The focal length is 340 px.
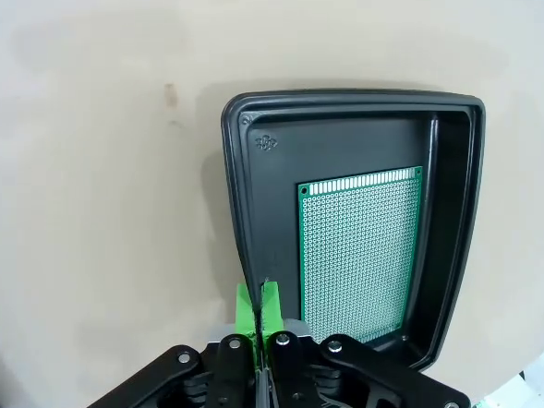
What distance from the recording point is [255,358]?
0.11 m

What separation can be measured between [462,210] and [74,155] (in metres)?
0.20

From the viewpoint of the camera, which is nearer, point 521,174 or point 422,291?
point 422,291

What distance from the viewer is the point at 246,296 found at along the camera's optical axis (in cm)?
13.8

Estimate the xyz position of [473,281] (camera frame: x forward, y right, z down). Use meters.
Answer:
(0.241, 0.170, 0.065)

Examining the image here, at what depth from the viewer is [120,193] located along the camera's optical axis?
0.14m

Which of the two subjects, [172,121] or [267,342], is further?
[172,121]

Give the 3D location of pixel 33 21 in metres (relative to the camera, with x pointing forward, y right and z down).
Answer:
(0.102, -0.102, -0.079)

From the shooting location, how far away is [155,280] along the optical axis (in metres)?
0.16

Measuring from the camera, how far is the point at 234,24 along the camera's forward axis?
0.13 m

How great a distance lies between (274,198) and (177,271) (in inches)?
2.43

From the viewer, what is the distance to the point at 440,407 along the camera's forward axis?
69mm

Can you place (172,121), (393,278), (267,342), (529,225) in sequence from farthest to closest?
(529,225) → (393,278) → (172,121) → (267,342)

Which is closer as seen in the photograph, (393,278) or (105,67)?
(105,67)

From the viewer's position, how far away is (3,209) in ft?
0.40

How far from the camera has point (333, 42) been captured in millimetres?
145

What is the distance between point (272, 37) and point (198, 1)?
37 millimetres

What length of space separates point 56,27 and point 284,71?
0.344 feet

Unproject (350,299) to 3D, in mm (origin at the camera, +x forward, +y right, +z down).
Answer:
(183, 45, 55)

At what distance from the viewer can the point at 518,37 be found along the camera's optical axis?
178mm

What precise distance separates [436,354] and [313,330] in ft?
0.32

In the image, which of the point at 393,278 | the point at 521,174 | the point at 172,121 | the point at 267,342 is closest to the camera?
the point at 267,342

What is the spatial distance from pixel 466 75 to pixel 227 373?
0.676 feet
